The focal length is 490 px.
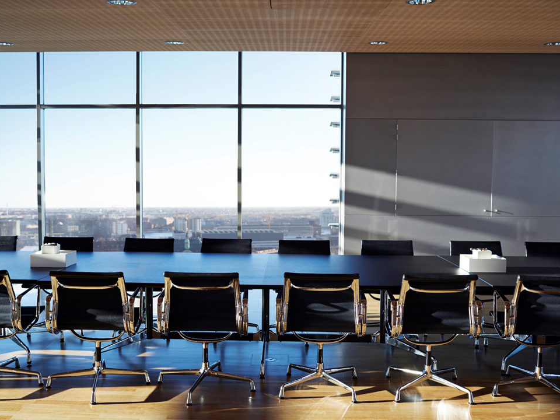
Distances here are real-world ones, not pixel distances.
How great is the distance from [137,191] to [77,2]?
3.24 m

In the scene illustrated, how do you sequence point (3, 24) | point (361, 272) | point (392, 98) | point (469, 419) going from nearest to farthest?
point (469, 419) < point (361, 272) < point (3, 24) < point (392, 98)

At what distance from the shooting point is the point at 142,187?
7386 mm

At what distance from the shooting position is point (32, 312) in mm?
3639

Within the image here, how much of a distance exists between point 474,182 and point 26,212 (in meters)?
6.66

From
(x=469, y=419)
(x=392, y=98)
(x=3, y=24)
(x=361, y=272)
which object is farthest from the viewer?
(x=392, y=98)

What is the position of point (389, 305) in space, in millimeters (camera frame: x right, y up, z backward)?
(801, -704, -3649)

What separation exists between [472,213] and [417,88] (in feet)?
6.40

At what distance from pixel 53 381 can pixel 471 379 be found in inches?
123

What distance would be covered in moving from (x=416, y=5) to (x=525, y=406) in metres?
3.56

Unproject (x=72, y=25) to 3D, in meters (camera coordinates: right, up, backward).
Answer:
(-2.24, 1.99, -5.28)

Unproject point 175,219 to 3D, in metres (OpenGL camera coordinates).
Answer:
(-1.60, -0.15, -7.53)

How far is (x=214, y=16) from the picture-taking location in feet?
16.6

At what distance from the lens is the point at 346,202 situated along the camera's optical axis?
7.09 m

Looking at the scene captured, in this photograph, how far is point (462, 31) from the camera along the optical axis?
18.6 ft

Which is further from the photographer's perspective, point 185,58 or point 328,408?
point 185,58

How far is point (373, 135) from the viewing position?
7.05 m

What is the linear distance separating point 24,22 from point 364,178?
4.61 m

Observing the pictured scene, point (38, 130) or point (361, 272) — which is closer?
point (361, 272)

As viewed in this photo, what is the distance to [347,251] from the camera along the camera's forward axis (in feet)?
23.3

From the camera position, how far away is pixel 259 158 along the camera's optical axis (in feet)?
24.1

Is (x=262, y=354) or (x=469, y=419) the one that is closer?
(x=469, y=419)

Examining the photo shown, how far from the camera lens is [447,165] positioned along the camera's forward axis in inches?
280
